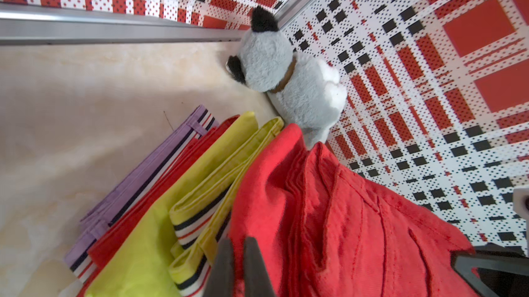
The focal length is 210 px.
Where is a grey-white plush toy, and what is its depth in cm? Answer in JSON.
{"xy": [296, 78], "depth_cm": 38.4}
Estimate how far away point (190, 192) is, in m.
0.180
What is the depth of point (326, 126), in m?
0.395
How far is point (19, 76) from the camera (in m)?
0.194
